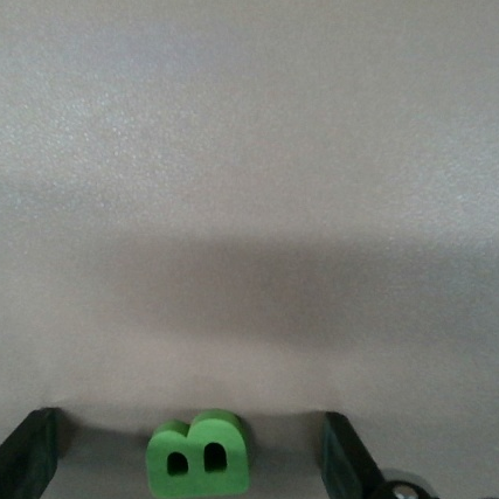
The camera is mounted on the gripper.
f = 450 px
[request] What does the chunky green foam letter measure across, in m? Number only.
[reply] 0.031
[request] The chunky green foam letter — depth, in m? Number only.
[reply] 0.137
